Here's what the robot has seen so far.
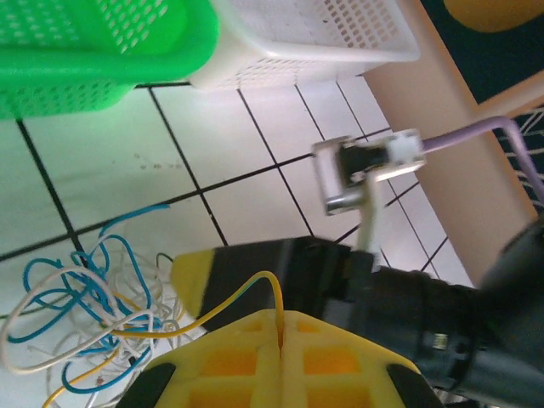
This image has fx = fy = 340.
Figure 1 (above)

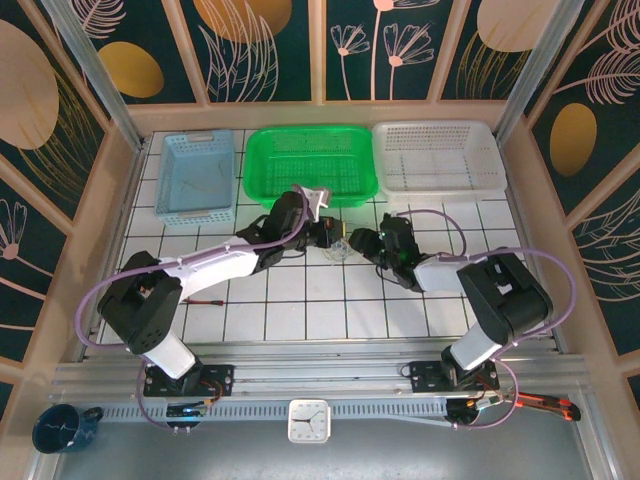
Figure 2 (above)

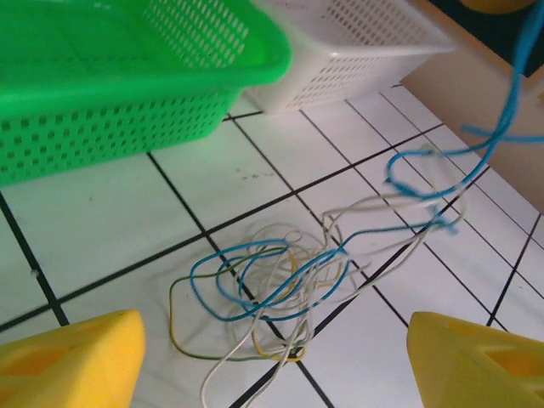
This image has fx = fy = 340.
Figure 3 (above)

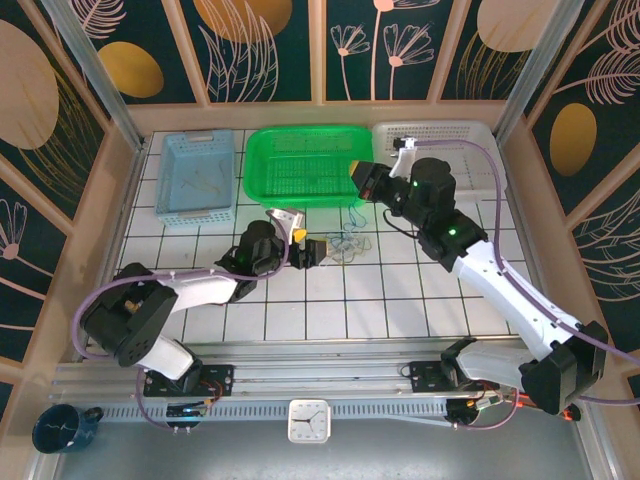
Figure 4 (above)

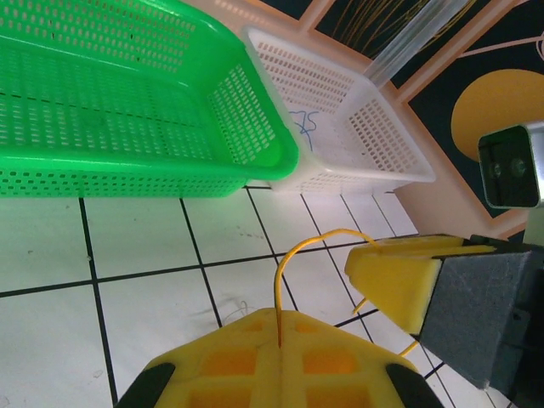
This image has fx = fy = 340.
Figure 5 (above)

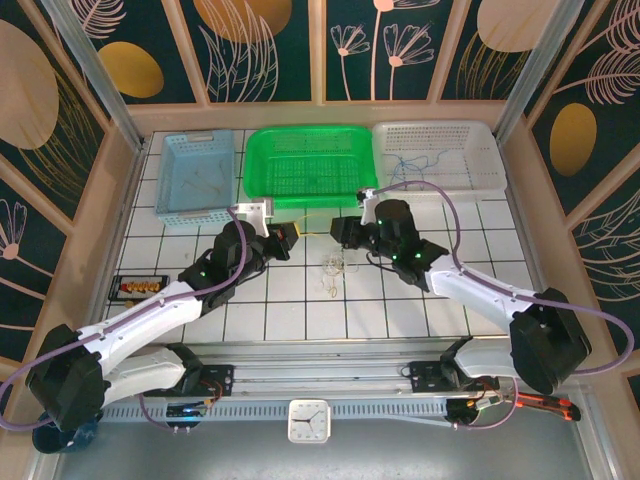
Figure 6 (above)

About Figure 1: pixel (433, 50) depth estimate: 538 mm
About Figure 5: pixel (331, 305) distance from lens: 414 mm
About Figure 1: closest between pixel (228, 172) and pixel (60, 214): pixel (60, 214)
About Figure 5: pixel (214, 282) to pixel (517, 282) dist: 260 mm
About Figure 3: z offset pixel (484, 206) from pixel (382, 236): 123 mm
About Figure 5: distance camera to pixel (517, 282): 132 mm
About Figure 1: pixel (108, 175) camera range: 234 mm
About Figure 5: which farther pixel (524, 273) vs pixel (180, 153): pixel (180, 153)
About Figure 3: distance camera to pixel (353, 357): 231 mm
